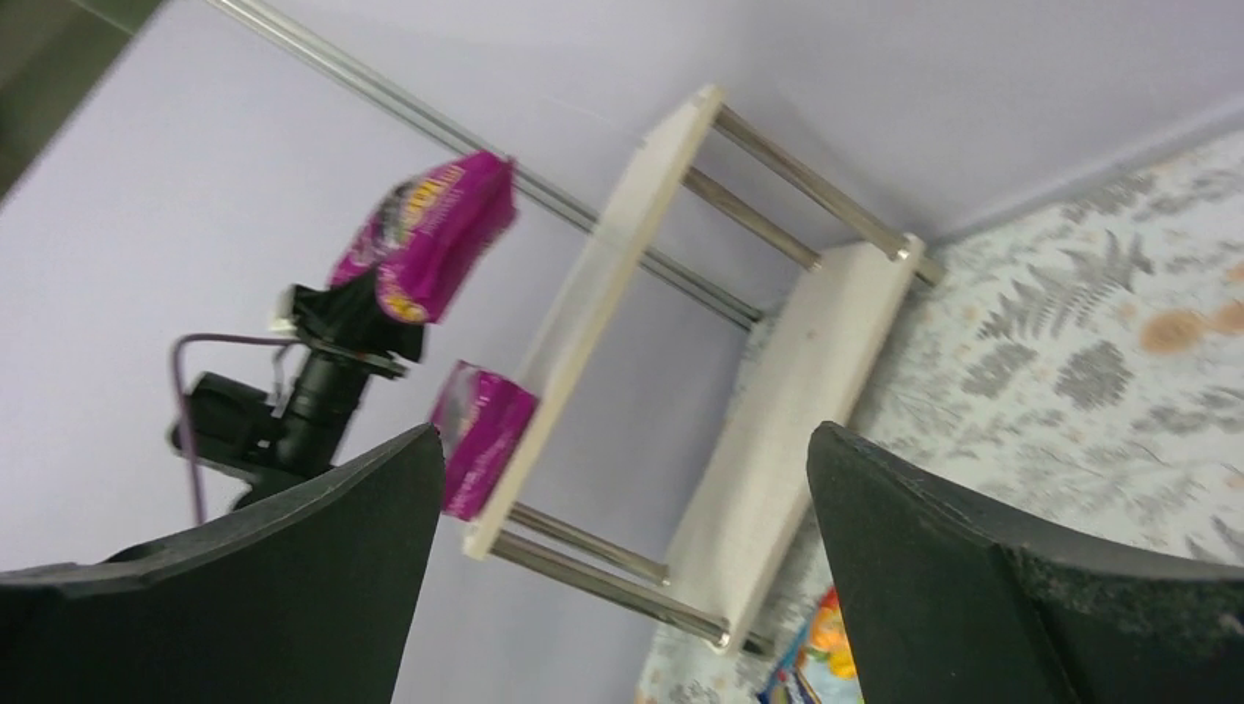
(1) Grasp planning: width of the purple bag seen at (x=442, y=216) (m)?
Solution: 0.084 m.
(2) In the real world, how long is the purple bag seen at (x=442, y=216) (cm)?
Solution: 13.9 cm.
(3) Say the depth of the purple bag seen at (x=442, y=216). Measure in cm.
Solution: 45.6 cm.
